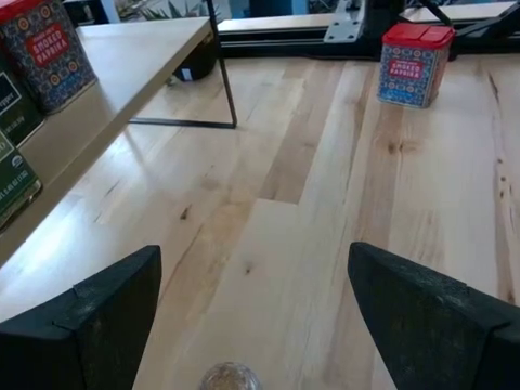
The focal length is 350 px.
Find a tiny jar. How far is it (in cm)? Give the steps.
Position in the image: (415, 42)
Edges: (412, 106), (419, 25)
Apparent span = sqrt((419 - 412)**2 + (106 - 25)**2) = 81 px
True span ~ 9.2 cm
Depth = focal length * true span / apparent span = 350 * 9.2 / 81 = 39.8 cm
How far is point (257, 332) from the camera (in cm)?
27.9
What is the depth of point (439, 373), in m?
0.07
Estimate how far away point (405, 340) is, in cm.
7.8
